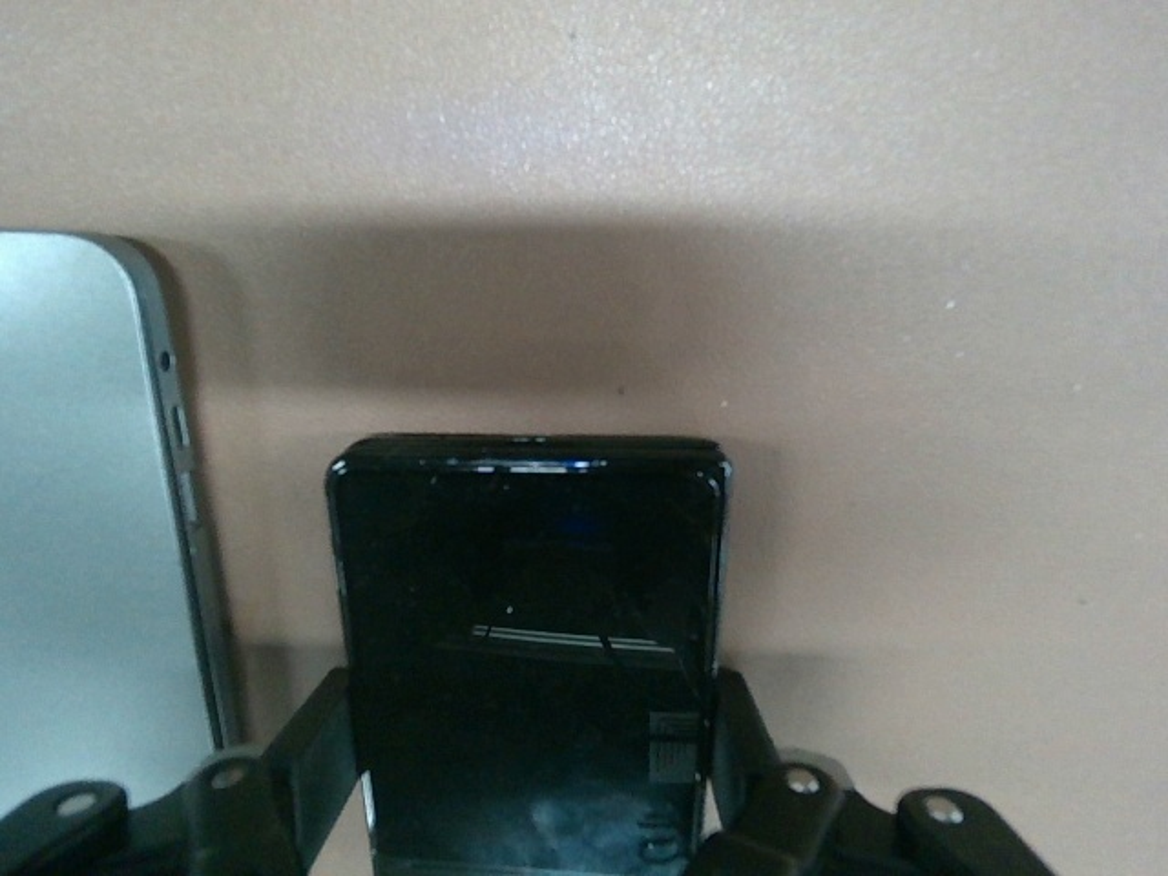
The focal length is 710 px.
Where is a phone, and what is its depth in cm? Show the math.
Position in the image: (533, 579)
Edge pixels: (350, 653), (715, 656)
Span in the image = √((715 − 350)² + (656 − 653)²) = 365 px
True span ≈ 6.9 cm
Depth = focal length × true span / span in the image = 710 × 6.9 / 365 = 13.4 cm
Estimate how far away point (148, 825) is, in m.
0.106
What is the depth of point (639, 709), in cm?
13.5
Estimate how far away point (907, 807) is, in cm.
10.2
